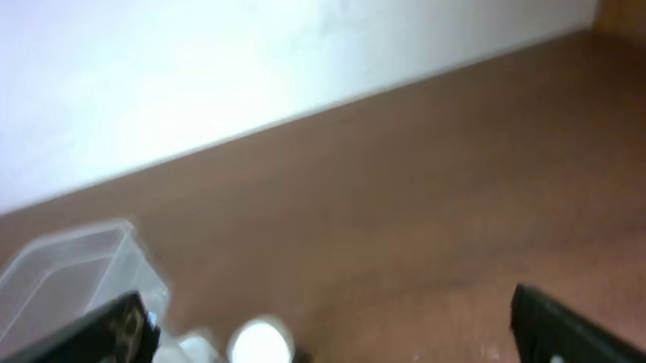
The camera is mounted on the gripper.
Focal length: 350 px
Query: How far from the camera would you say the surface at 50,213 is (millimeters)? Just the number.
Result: 594
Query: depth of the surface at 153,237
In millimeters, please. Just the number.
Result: 467
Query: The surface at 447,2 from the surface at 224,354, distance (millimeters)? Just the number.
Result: 588
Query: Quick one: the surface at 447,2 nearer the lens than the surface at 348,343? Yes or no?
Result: No.
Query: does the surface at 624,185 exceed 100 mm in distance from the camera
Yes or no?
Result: Yes.
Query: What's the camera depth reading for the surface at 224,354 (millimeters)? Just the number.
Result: 309
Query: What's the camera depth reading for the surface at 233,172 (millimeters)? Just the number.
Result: 539
